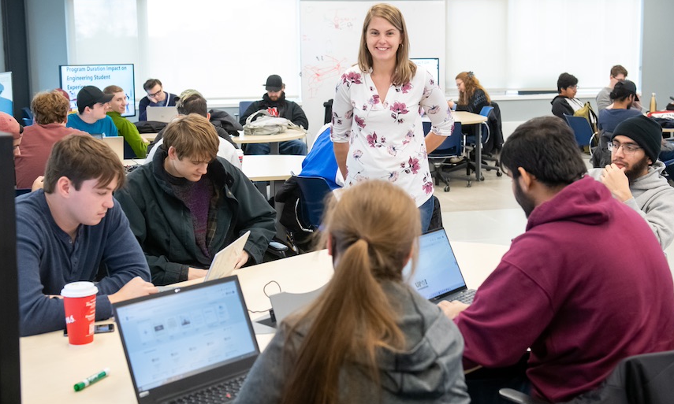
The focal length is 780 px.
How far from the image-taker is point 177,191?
9.57 feet

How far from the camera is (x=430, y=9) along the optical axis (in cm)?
1056

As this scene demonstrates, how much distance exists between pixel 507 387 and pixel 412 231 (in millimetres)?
918

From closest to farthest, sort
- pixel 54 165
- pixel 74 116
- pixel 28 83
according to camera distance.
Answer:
pixel 54 165 → pixel 74 116 → pixel 28 83

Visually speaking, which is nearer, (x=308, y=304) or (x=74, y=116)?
(x=308, y=304)

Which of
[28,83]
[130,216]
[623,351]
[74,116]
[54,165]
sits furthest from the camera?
[28,83]

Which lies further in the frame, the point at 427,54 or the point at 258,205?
the point at 427,54

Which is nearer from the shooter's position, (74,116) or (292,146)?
(74,116)

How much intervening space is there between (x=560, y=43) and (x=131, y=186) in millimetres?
9432

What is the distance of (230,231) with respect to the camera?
119 inches

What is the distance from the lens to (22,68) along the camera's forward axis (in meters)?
9.60

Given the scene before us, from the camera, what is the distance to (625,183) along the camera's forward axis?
110 inches

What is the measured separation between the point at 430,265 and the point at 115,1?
28.3 ft

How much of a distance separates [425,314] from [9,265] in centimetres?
64

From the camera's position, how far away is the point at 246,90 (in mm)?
10443

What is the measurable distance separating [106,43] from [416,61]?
13.2 feet

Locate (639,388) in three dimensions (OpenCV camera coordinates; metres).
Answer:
(0.62, 0.38, 1.61)

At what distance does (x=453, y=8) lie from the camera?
35.5ft

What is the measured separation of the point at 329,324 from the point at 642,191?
2.21 metres

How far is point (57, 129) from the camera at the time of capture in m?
4.39

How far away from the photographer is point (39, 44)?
963 cm

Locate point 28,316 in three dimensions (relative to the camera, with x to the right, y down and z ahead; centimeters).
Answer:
(-80, 30, 200)

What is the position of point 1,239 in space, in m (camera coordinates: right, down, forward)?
(-0.41, 0.05, 0.94)
